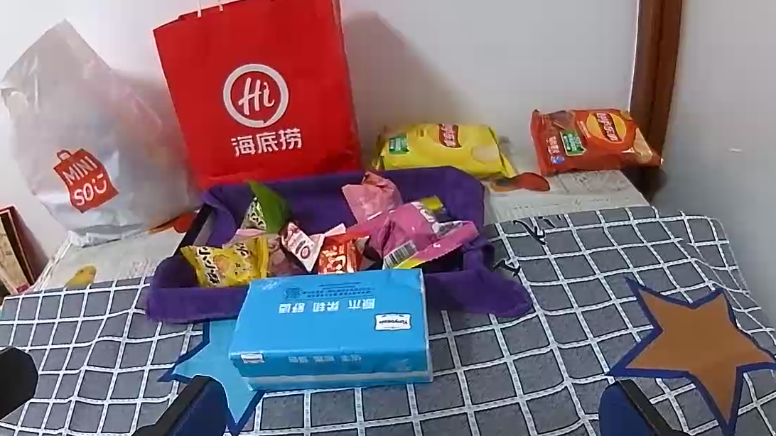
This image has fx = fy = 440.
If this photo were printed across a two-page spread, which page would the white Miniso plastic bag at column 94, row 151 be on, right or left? left
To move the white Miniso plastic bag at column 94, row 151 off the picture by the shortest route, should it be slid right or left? left
